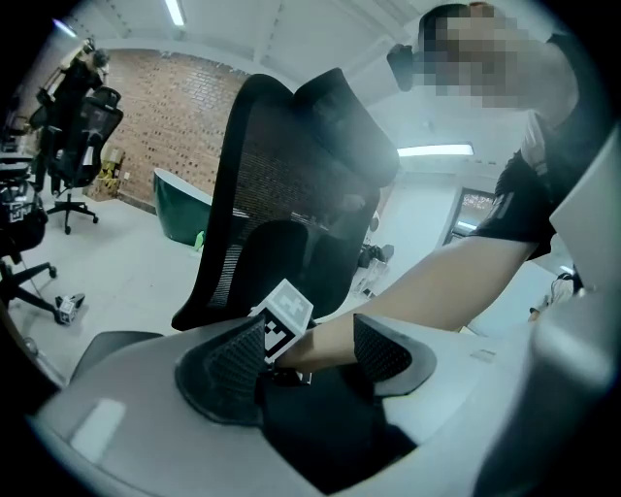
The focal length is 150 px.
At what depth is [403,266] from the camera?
2.38 meters

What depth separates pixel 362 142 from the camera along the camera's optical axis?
329 millimetres

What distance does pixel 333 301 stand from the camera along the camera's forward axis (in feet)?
1.57

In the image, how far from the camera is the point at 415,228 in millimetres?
2345

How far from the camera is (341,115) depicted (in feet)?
0.89

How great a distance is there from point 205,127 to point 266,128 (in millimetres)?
2228

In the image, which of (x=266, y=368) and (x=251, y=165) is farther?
(x=251, y=165)

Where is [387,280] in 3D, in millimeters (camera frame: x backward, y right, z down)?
(-2556, 1441, 636)

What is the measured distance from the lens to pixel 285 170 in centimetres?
27.1

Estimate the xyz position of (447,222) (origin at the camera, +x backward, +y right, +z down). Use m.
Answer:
(-1.938, 2.305, -0.401)

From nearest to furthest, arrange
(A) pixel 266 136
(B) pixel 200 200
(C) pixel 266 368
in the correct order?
(C) pixel 266 368 < (A) pixel 266 136 < (B) pixel 200 200

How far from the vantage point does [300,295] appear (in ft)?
0.69

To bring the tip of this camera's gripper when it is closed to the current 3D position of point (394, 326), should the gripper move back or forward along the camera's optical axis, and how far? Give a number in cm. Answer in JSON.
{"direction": "back", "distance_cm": 4.5}

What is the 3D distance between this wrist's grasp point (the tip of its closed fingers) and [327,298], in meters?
0.37

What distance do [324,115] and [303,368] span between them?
1.524 ft

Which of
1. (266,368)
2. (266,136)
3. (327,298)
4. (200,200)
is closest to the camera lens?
(266,368)

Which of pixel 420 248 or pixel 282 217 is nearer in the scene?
pixel 282 217

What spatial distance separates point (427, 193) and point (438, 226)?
719 mm

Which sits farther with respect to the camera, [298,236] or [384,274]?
[384,274]

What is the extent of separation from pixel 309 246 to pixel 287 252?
0.196 feet

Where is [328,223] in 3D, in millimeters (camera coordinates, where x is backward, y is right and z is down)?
(-377, 45, -59)

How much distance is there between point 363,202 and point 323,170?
7.23 inches

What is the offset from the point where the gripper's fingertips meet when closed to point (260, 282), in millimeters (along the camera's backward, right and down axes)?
(-187, -116, 24)

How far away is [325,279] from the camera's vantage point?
426mm

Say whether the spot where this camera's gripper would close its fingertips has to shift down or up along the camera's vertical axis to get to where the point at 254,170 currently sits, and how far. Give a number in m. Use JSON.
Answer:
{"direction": "up", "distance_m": 0.189}

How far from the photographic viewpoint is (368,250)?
94.02 inches

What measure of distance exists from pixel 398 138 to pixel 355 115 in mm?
2799
